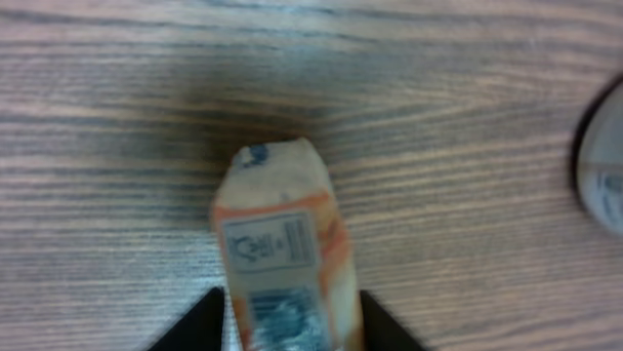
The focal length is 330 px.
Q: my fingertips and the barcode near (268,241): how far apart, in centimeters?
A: 3.8 centimetres
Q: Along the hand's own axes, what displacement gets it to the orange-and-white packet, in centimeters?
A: 0.2 centimetres to the left; 3.8 centimetres up; 1.7 centimetres back
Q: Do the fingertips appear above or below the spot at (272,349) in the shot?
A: above
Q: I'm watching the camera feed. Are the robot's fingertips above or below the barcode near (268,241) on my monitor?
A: below
